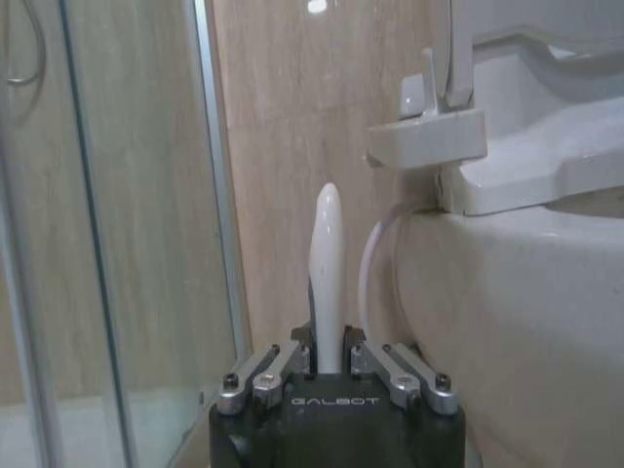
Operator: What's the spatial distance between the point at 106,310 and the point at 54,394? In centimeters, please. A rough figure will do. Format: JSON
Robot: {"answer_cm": 11}
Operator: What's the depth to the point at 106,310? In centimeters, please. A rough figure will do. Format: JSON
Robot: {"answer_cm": 43}
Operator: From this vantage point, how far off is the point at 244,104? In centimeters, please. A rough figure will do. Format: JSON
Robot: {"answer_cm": 70}
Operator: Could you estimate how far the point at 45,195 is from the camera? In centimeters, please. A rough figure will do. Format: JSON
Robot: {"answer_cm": 74}
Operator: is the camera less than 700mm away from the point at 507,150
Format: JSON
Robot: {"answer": true}
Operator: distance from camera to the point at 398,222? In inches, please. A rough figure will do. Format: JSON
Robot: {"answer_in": 21}
